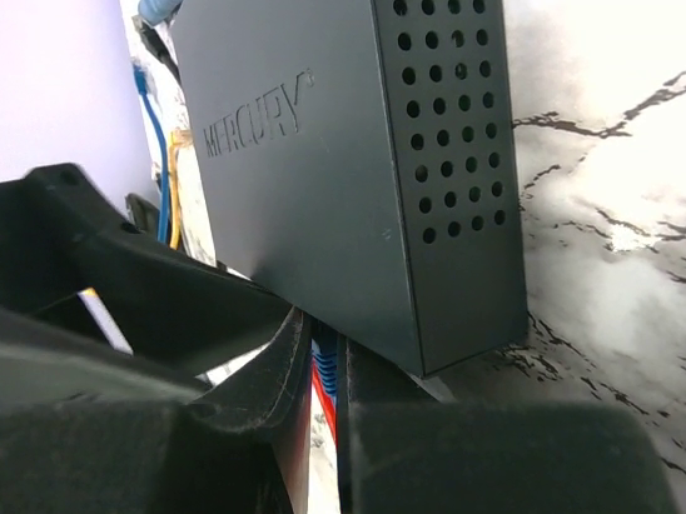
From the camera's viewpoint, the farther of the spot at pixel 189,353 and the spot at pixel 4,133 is the spot at pixel 4,133.
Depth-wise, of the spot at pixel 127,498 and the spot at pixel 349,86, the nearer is the spot at pixel 127,498.
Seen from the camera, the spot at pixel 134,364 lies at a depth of 13 centimeters.
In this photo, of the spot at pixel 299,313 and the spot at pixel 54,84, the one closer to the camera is the spot at pixel 299,313.
